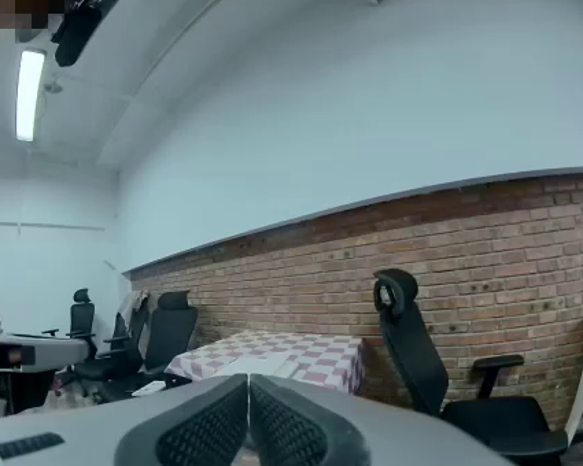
how far away is the spot at pixel (x=59, y=196) from the camera in this shot
Answer in cm. -> 185.0 centimeters.
how far away is the spot at pixel (x=391, y=162) from the camera in this shot
Answer in cm. -> 95.7 centimeters.
how far away is the spot at pixel (x=150, y=136) from the camera in this shot
Answer in cm. -> 221.1 centimeters.
